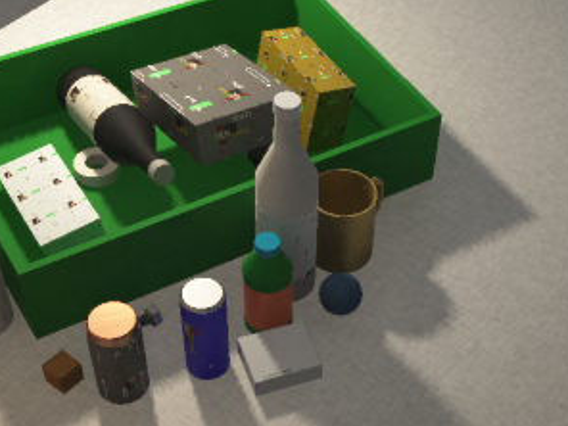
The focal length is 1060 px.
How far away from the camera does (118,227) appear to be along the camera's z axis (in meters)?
1.467

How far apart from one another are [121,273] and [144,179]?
23.4 cm

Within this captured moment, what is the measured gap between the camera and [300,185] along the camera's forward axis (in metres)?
1.243

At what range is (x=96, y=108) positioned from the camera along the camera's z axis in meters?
1.489

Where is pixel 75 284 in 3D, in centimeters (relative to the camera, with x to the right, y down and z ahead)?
(-25.0, 8.8, 130.6)

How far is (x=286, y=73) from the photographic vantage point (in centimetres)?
155.9

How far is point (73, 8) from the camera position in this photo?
1.832m

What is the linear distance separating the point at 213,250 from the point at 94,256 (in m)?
0.170

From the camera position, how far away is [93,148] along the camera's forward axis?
5.090 feet

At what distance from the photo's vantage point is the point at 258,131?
1.407 m

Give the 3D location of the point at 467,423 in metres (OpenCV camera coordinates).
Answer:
(0.218, 0.250, 1.242)

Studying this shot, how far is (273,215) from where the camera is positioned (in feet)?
4.167
